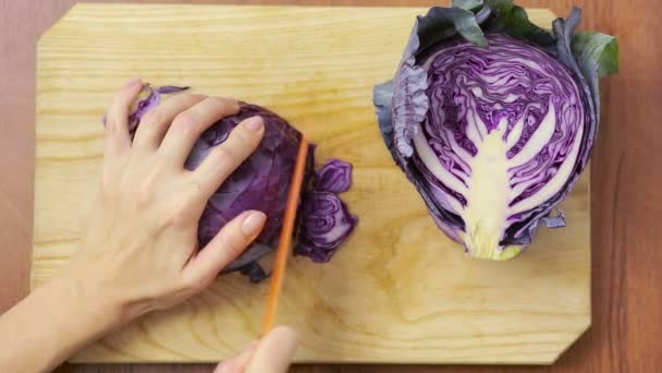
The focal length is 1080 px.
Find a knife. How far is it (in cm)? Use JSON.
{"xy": [285, 236], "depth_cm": 74.3}
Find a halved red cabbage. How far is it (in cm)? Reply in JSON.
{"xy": [267, 187], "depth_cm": 72.5}
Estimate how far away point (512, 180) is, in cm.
69.9
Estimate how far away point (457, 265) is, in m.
0.779
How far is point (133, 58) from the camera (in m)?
0.783
